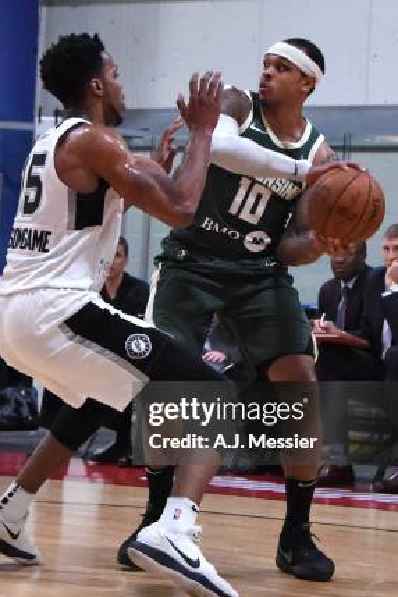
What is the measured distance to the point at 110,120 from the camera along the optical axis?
4773mm

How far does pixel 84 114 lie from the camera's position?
471 cm

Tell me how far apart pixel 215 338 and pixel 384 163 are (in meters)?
2.85

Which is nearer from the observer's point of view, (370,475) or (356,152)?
(370,475)

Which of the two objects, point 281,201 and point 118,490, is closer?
point 281,201

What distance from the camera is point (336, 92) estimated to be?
41.2ft

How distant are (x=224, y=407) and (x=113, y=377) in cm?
56

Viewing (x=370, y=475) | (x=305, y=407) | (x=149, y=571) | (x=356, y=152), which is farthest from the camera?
(x=356, y=152)

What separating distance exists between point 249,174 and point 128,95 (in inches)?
346

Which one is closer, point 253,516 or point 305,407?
point 305,407

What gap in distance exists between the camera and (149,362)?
441 cm

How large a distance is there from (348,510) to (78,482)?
5.59 feet

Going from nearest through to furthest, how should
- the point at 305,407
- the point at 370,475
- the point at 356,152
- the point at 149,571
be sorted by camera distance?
the point at 149,571 < the point at 305,407 < the point at 370,475 < the point at 356,152

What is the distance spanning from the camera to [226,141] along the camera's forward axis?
4935 millimetres

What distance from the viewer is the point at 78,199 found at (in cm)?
450

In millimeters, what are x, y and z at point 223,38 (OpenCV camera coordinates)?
(236, -2517, 13196)

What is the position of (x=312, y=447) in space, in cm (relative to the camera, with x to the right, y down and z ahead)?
(43, 56, 514)

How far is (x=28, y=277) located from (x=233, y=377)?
15.4 feet

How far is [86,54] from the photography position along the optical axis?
4.67 m

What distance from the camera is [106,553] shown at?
5.41 metres

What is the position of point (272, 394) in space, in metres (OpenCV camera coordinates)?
(0.28, 0.37, 5.32)

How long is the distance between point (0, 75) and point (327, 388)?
20.3ft

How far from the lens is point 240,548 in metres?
5.69
